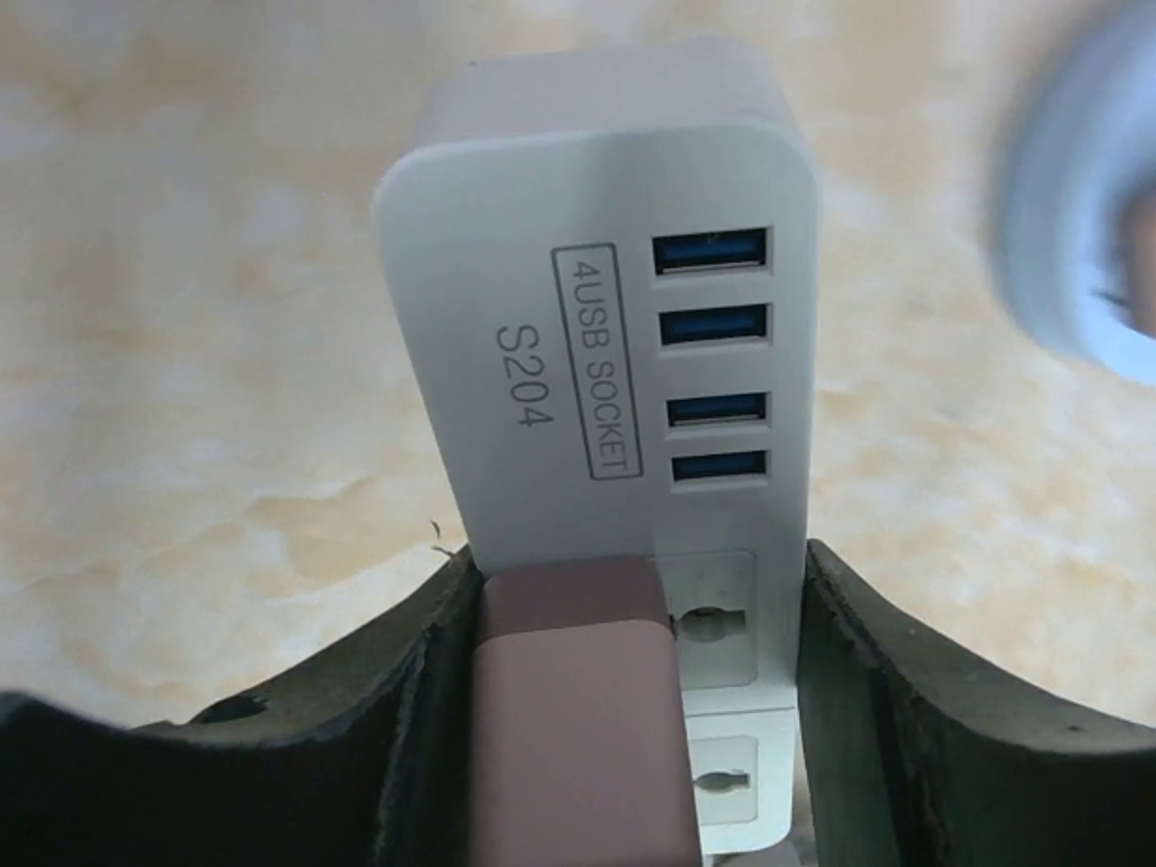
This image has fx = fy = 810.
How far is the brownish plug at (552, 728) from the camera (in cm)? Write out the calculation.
Physical span ≈ 2.5 cm
Endpoints: (471, 728), (684, 728)
Span in pixels = 684 - 471 = 213 px
Distance from the camera = focal length * physical span / span in pixels = 810 * 2.5 / 213 = 9.5 cm
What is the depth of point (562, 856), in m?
0.085
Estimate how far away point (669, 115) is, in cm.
8.1
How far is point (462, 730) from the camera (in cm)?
10.4
